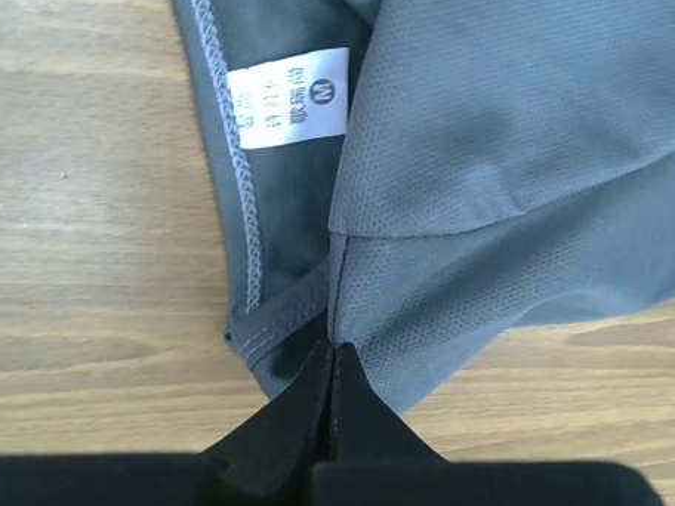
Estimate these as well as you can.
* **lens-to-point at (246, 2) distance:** 14.6 cm
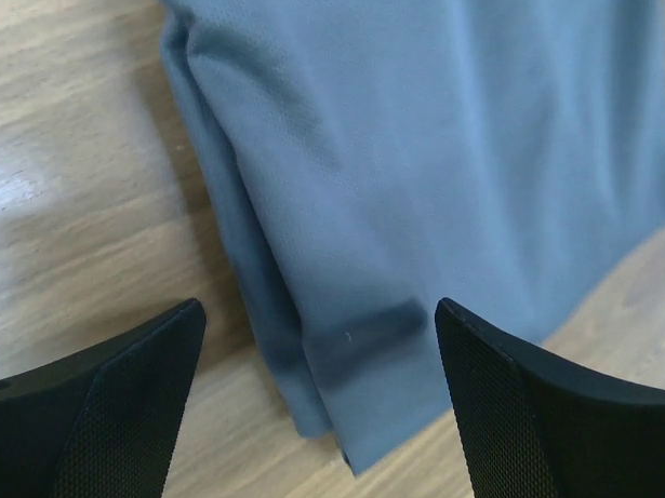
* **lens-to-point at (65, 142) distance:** 12.6 cm
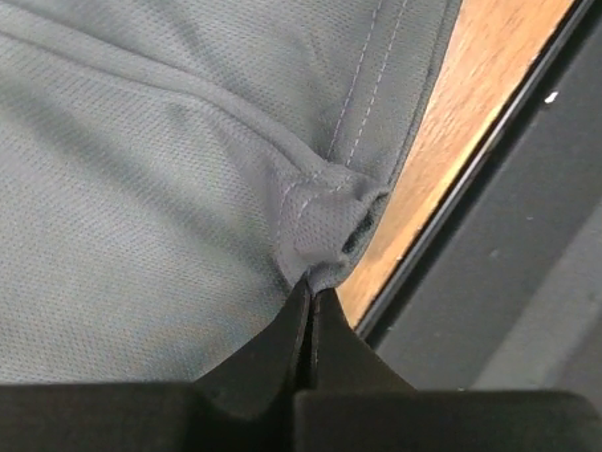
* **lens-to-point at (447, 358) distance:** 17.2 cm
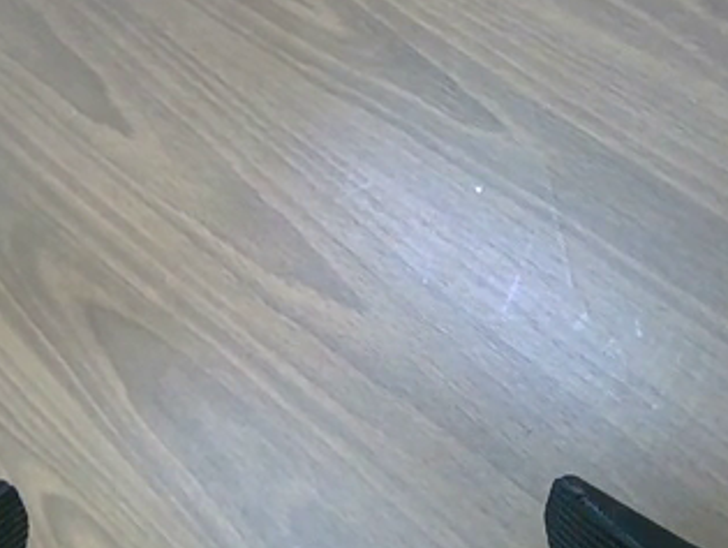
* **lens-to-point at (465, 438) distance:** 27.7 cm
